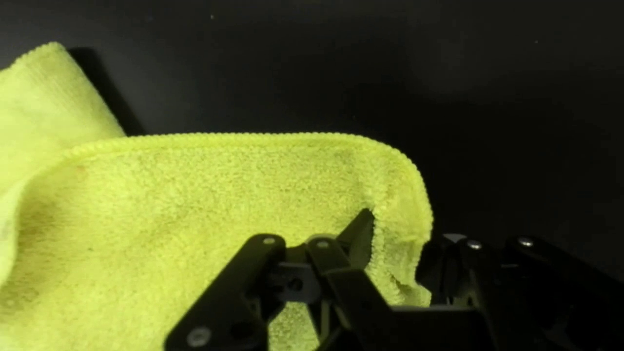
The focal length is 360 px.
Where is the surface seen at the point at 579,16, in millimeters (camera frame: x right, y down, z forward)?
(112, -68, 152)

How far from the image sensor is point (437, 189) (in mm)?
170

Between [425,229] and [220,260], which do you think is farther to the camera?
[220,260]

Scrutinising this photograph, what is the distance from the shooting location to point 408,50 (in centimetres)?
15.7

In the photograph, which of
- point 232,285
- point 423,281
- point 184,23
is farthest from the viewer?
point 184,23

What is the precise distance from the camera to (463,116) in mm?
162

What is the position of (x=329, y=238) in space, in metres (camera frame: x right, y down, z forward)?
(0.006, 0.022, 0.128)

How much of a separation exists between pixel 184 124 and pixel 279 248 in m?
0.08

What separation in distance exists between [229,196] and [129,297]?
0.214 feet

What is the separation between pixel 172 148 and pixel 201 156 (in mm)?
13

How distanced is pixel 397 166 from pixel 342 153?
2.4 cm

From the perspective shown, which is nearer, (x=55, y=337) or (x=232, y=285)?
(x=232, y=285)

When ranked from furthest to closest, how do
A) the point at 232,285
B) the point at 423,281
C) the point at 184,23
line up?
the point at 184,23, the point at 423,281, the point at 232,285

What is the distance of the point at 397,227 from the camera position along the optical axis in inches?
6.14

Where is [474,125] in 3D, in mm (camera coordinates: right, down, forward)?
(73, -23, 163)

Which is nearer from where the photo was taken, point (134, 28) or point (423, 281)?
point (423, 281)

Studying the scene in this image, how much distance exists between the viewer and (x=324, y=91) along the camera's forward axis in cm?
16.2

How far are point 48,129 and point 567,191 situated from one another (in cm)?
24.1

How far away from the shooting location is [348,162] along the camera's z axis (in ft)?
0.52

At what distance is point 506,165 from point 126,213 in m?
0.18

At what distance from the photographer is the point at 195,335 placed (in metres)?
0.08

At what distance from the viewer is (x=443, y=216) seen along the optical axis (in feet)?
0.56

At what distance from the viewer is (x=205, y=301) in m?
0.10
